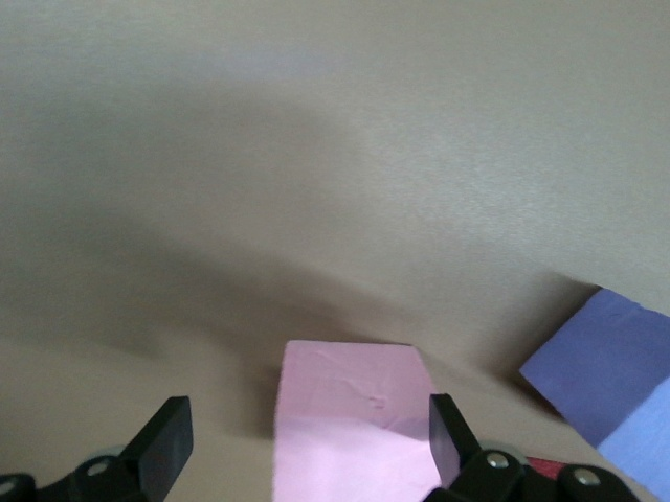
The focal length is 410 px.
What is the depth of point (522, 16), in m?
0.17
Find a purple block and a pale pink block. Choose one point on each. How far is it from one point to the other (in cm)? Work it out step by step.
Purple block: pixel (601, 370), depth: about 17.1 cm
Pale pink block: pixel (352, 405), depth: about 15.2 cm
Difference across the image: about 10.7 cm
Depth difference = 17.1 - 15.2 = 1.9 cm
Straight-line distance = sqrt(difference across the image^2 + depth difference^2) = sqrt(10.7^2 + 1.9^2) = 10.9 cm
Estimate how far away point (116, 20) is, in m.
0.16
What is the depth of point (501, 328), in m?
0.20
